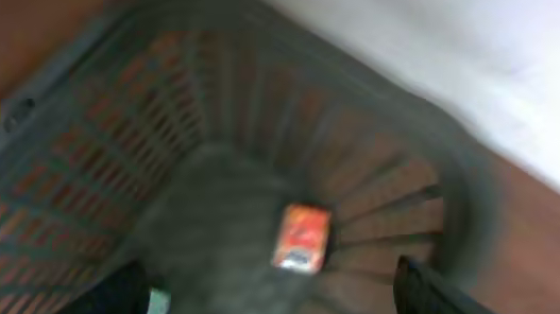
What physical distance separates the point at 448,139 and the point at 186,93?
23.9 cm

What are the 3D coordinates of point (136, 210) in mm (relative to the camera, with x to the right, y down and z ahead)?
(-174, 65, 415)

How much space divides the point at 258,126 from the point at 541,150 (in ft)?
1.434

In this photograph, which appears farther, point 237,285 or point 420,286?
point 237,285

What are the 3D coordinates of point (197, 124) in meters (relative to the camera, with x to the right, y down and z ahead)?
(-0.098, -0.038, 0.406)

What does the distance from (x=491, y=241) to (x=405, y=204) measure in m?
0.095

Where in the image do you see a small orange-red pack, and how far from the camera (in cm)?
(303, 238), 42.5 cm

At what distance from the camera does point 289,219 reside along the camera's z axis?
0.434 m

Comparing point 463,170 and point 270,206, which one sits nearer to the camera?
point 463,170

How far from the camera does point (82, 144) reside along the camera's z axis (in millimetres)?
266

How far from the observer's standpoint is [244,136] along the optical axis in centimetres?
42.0

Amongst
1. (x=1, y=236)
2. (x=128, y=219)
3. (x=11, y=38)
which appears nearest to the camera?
(x=1, y=236)

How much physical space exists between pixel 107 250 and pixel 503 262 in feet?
1.757

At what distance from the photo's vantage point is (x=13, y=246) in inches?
10.43

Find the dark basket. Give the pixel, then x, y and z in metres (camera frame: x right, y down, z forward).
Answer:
(92, 101), at (-0.137, -0.041, 0.250)

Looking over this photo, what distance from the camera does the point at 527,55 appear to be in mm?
416

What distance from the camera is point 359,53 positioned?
0.587 meters

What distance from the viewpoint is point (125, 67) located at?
0.853ft

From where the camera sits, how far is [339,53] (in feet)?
0.804
